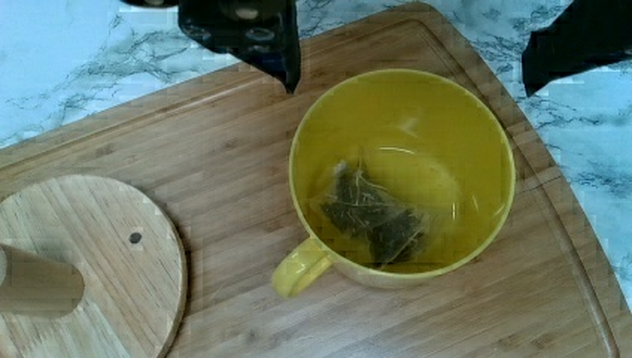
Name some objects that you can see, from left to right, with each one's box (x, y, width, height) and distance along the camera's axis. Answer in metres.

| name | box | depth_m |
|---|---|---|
| wooden cutting board | [0, 3, 632, 355] | 0.318 |
| wooden mug holder | [0, 176, 186, 181] | 0.268 |
| yellow mug | [271, 69, 245, 228] | 0.285 |
| tea bag | [316, 157, 112, 111] | 0.267 |

